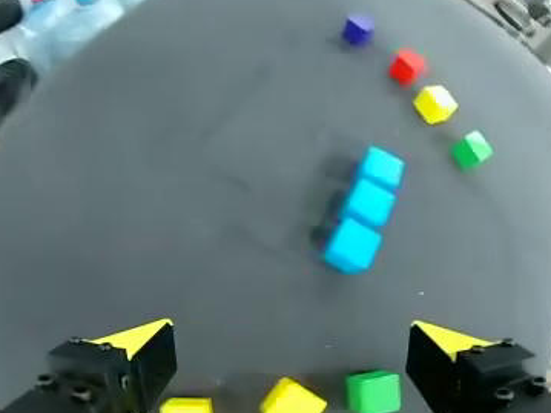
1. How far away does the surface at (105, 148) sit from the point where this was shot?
26.7 cm.
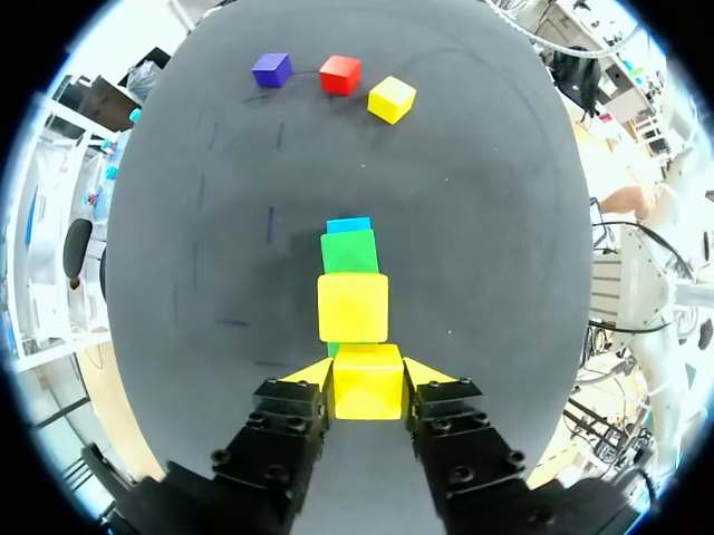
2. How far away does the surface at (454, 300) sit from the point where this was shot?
19.4 cm.
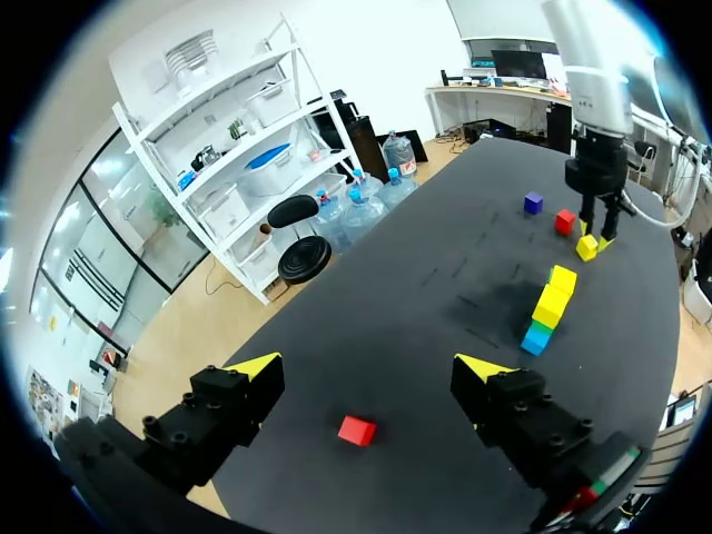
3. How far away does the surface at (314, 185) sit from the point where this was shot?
173.0 cm.
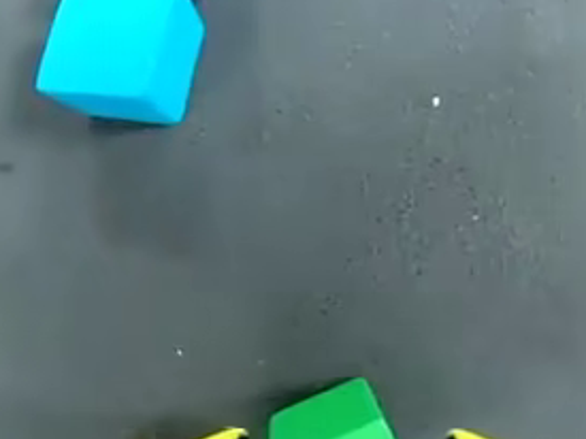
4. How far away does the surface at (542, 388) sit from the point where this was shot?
11.7 cm.
